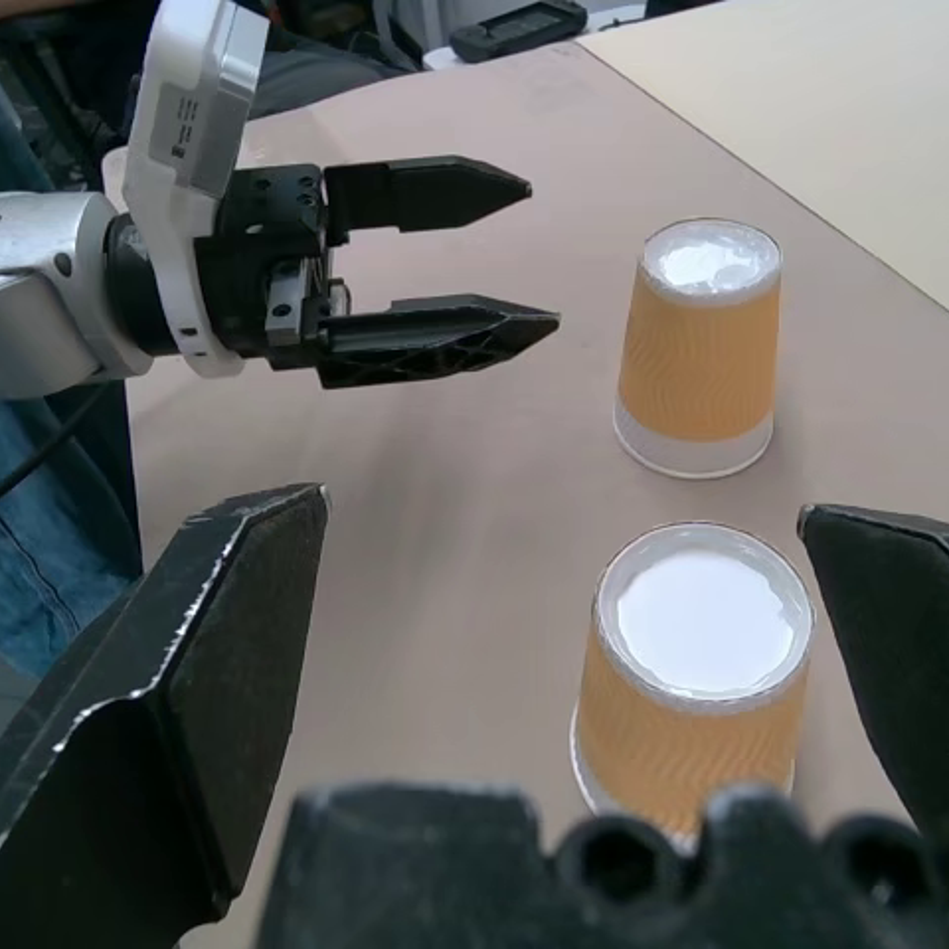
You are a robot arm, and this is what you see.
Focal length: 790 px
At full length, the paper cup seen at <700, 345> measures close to 101 mm.
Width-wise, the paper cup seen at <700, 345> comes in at 57 mm.
